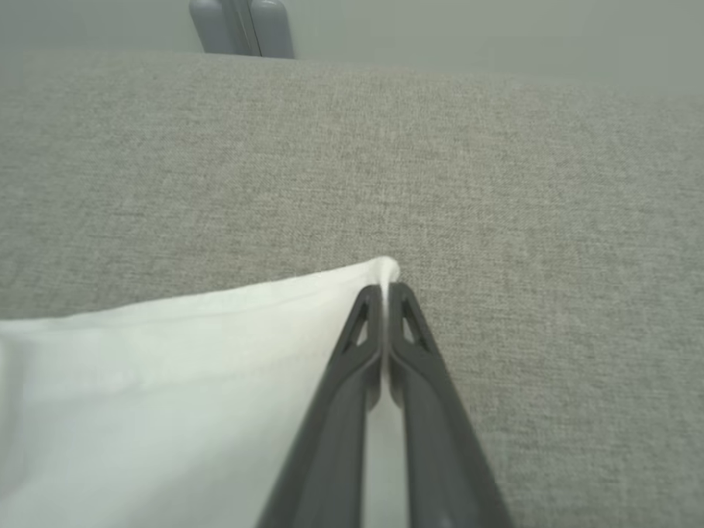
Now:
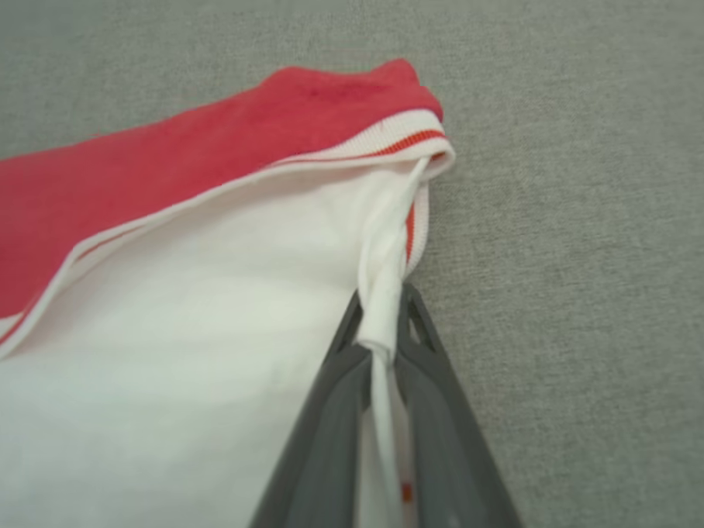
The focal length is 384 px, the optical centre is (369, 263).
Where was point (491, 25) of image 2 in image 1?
out of view
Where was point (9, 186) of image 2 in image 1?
out of view
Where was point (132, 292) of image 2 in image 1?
out of view
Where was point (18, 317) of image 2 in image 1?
out of view
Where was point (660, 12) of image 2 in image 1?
out of view
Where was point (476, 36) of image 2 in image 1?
out of view
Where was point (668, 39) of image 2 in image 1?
out of view
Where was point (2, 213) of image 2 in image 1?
out of view
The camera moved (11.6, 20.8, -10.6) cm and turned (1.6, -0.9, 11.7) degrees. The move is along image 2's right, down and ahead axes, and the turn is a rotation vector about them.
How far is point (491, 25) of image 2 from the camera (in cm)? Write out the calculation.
Match in image 1: out of view, so can't triangulate
Depth by eye: about 16.9 cm
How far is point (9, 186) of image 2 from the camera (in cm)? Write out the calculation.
Match in image 1: out of view, so can't triangulate
Depth by eye: about 14.7 cm
